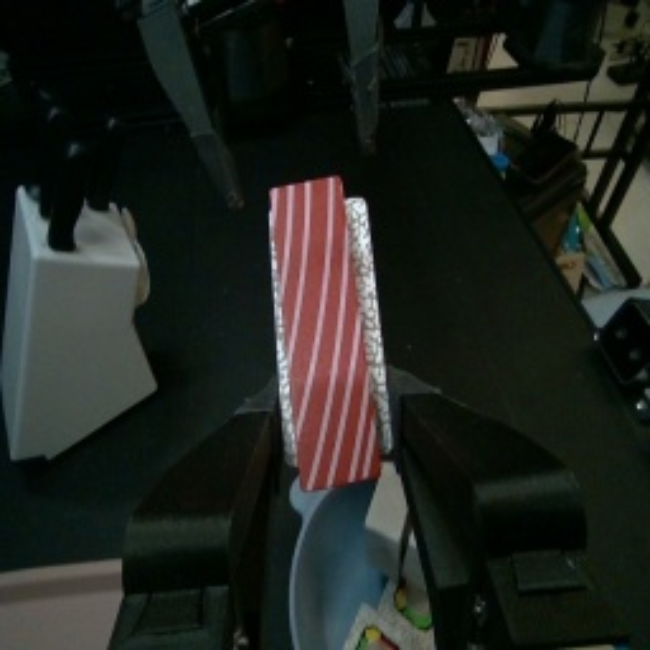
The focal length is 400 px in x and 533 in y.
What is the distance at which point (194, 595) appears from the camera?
6.9 centimetres

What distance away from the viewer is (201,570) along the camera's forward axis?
0.069m

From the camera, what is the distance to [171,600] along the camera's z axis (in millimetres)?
69

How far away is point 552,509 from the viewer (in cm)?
7.3

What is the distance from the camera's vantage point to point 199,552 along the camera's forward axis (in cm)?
6.9
